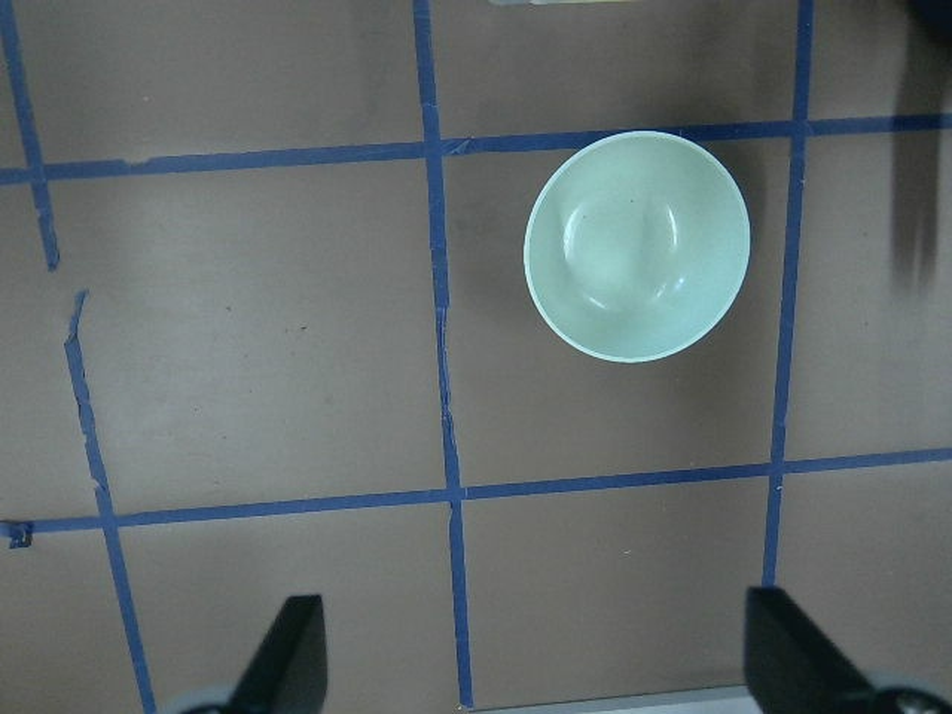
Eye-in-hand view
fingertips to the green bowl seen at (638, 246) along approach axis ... 30.9 cm.
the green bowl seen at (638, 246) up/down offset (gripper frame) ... 9.7 cm up.
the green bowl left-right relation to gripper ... Right.
